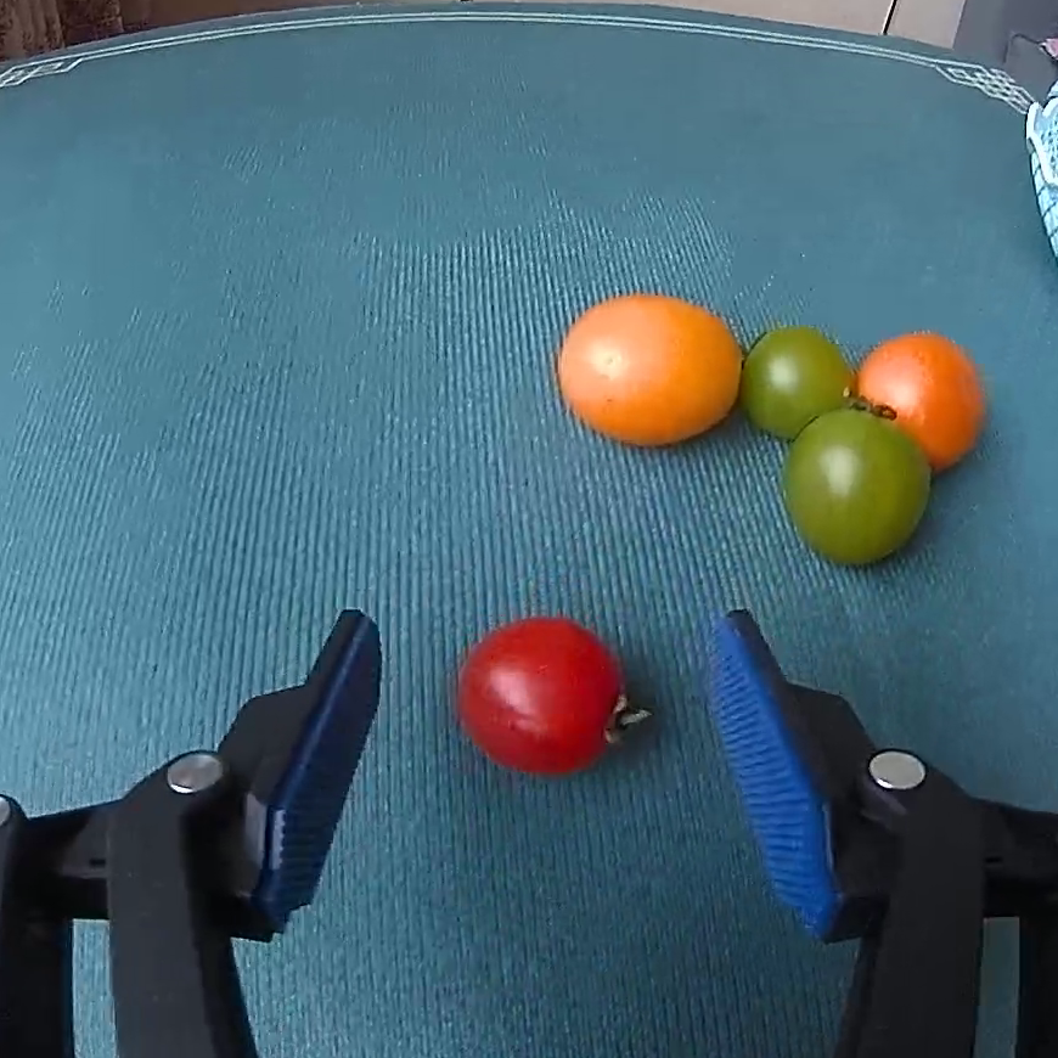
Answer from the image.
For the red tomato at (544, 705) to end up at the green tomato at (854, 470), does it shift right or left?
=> Right
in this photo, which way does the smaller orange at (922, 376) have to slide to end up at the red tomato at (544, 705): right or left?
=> Left
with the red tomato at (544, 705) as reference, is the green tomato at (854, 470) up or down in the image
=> Up
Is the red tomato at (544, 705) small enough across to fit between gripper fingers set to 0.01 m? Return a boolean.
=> False
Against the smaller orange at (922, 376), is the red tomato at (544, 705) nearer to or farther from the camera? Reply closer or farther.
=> Closer
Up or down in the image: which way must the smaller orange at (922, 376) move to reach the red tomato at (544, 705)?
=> Down
